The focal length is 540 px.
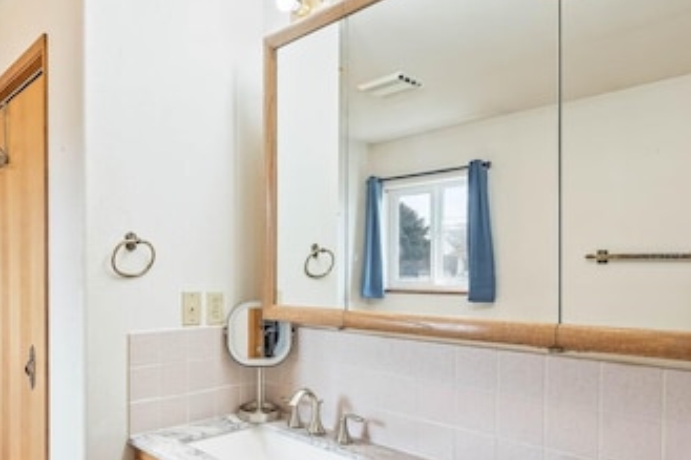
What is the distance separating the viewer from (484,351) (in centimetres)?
143

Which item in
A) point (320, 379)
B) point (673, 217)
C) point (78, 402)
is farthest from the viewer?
point (320, 379)

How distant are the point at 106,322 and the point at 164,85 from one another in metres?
0.78

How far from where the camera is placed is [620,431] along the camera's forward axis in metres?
1.24

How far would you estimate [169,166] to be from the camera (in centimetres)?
169

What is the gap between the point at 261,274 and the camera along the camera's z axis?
1.95 m

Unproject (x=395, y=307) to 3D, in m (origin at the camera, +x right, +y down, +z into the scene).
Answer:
(0.12, 0.22, 1.51)

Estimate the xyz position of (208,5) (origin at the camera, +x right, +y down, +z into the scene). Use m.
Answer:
(-0.49, -0.77, 1.87)

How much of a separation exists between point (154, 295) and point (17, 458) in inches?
41.6

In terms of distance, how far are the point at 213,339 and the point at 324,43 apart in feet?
3.38

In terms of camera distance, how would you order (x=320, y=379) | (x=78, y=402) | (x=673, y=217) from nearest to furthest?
1. (x=673, y=217)
2. (x=78, y=402)
3. (x=320, y=379)

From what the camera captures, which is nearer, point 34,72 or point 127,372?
point 127,372

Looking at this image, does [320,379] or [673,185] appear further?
[320,379]

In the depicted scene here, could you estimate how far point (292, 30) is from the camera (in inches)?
69.2

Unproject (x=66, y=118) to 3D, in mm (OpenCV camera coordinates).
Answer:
(-886, -352, 1583)

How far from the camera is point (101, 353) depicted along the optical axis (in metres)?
1.47

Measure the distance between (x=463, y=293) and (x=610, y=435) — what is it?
0.42m

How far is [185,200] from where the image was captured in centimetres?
174

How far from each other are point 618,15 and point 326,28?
2.59 feet

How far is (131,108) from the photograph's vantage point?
5.25 feet

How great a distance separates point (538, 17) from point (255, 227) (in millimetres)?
1085

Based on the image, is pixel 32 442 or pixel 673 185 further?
pixel 32 442

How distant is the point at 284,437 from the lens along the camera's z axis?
1.66m
